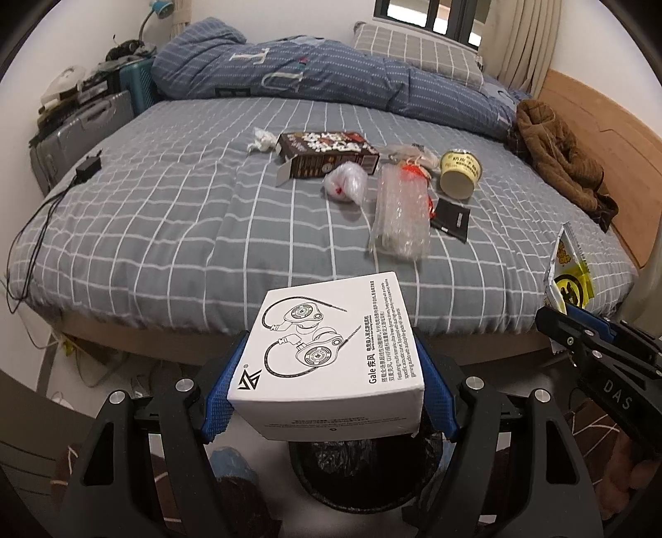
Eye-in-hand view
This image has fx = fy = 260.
### The surface at x=420, y=463 closer than the surface at x=394, y=131? Write 1 for yes and 0 for no.
1

### What's the extra depth of the surface at x=246, y=450 beyond the surface at x=352, y=285?
About 40.8 cm

### What depth would a depth sensor at the camera report for the surface at x=528, y=157?
About 77.5 cm

### What's the depth of the surface at x=234, y=325 in this frame?
About 26.4 cm

### How far does the camera sit from the surface at x=213, y=141?
About 45.7 cm

### In three-dimensional space, how far apart are the surface at x=528, y=157 and the surface at x=246, y=450?
About 148.8 cm

